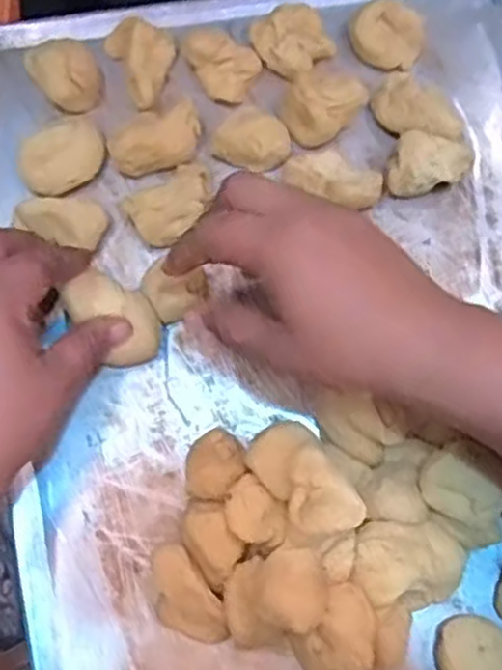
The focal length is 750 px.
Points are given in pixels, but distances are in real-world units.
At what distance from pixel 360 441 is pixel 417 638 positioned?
0.108 m

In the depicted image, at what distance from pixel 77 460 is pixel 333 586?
14.8 centimetres

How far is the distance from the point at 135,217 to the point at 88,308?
57 mm

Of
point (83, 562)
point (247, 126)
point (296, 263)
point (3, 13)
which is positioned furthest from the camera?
point (3, 13)

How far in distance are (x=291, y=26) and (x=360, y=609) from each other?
1.058 ft

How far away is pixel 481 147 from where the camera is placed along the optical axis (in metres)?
0.437

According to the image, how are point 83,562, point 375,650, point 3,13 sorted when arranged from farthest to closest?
point 3,13 > point 83,562 > point 375,650

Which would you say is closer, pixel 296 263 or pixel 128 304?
pixel 296 263

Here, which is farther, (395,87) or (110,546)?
(395,87)

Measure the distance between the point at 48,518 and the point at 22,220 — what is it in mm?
157

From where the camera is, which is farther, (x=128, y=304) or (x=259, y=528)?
(x=128, y=304)

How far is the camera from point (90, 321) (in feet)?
1.221

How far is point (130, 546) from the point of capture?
38.5 cm

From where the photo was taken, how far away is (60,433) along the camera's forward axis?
0.394 m

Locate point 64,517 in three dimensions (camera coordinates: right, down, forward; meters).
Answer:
(-0.097, 0.095, 0.385)

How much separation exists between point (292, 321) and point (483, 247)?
167 millimetres

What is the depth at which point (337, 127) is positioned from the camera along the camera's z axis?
42.6 cm

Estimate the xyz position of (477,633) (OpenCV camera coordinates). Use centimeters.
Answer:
(11.4, 15.0, 36.5)

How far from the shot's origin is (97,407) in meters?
0.399

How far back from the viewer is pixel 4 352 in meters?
0.320

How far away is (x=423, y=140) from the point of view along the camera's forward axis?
417 millimetres

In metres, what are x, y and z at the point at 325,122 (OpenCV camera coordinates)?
(0.042, -0.117, 0.421)

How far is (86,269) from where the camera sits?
38.9cm
